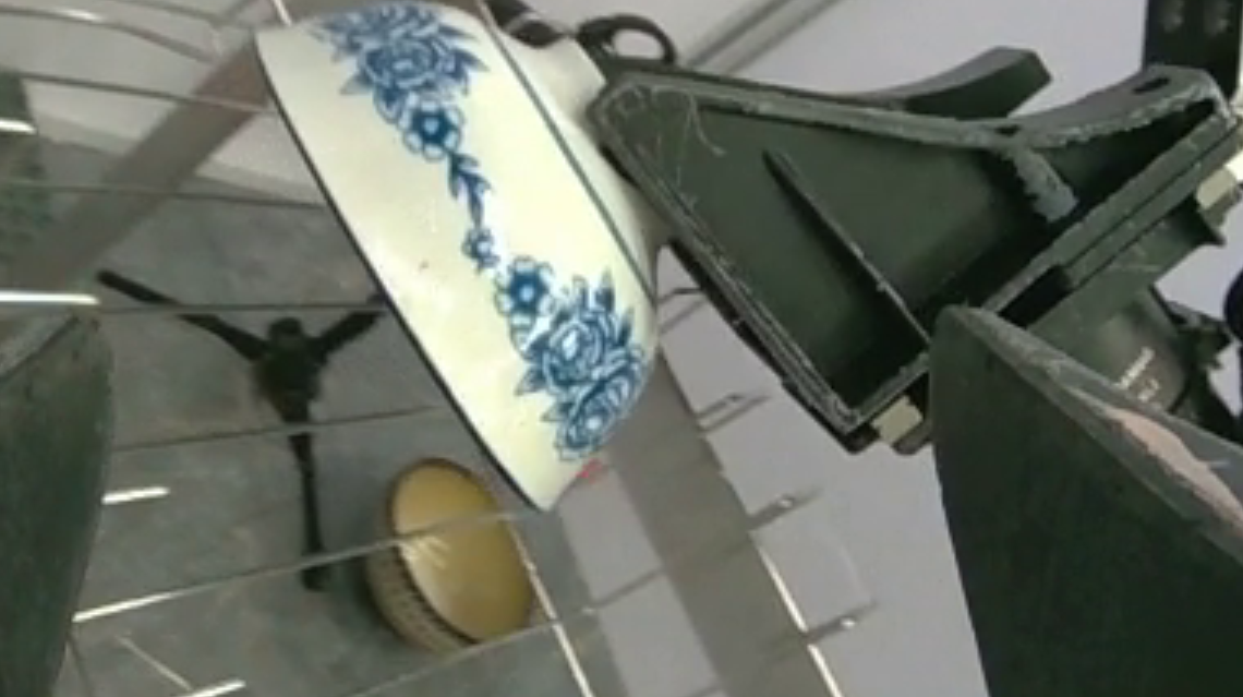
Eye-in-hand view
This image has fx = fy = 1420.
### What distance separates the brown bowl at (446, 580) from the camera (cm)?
76.6 cm

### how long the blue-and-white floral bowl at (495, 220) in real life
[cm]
9.4 cm

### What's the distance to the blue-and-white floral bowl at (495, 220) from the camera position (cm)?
25.5 cm

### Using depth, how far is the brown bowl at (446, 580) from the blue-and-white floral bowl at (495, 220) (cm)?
55.5 cm

